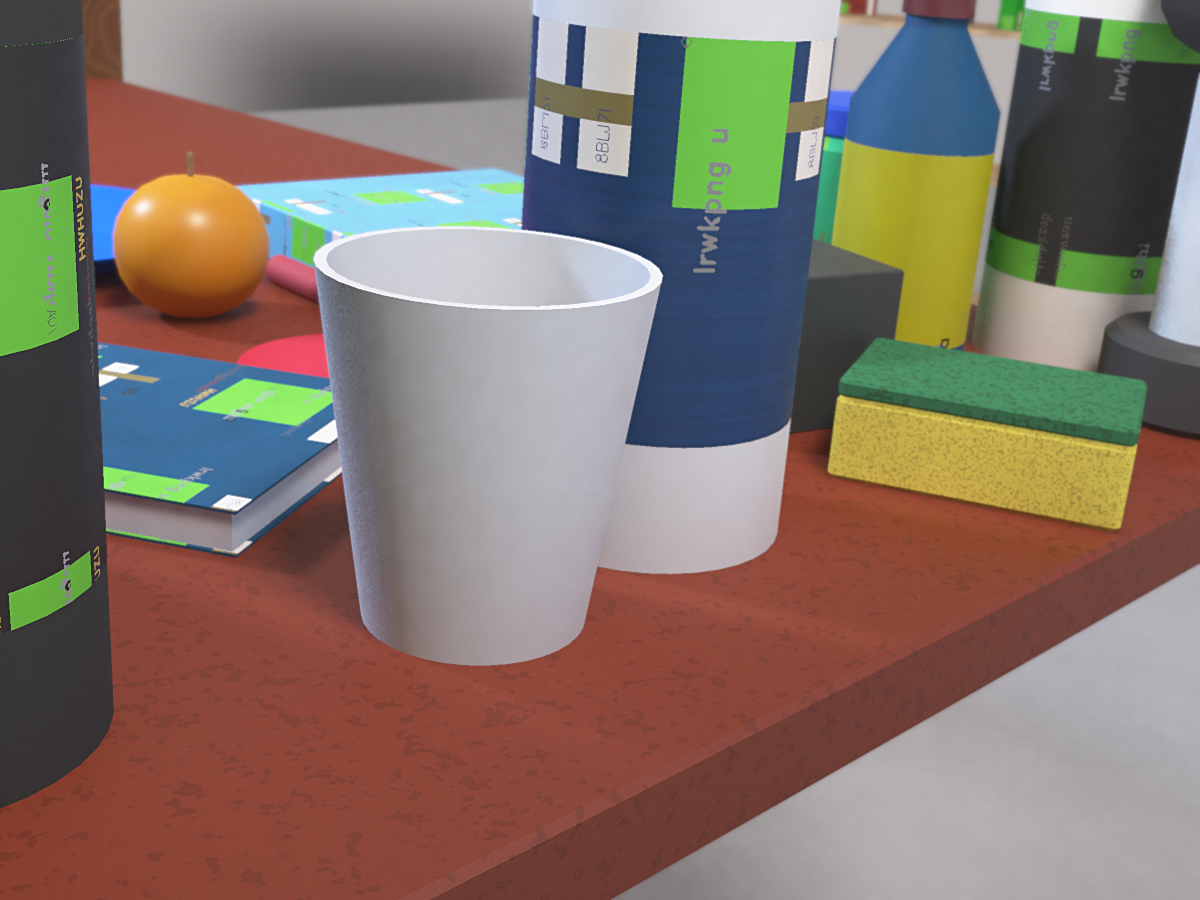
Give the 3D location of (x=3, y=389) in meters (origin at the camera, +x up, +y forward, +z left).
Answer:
(0.012, 0.291, 0.115)

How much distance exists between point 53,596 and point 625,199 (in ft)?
0.609

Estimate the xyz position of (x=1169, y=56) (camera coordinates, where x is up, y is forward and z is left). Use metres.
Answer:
(0.164, 0.631, -0.237)

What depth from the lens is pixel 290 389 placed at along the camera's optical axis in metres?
0.543

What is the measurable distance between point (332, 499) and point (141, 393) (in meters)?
0.091

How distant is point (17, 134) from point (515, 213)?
51.7 centimetres

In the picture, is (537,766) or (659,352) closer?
(537,766)

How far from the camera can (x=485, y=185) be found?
33.77 inches

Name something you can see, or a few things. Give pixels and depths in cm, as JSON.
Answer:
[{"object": "cup", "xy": [480, 427], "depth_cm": 35.8}, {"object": "sponge", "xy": [989, 432], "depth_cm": 51.2}]

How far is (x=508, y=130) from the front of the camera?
18.681ft

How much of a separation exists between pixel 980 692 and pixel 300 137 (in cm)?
106.4

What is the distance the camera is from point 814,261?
1.917 feet

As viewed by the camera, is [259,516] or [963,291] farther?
[963,291]

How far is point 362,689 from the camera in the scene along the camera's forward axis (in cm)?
37.5

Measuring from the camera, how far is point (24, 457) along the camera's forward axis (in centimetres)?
30.0

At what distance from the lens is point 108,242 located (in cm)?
77.7

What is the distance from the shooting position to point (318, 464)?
1.619 ft

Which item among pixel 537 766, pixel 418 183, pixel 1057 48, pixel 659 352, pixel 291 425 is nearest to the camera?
pixel 537 766
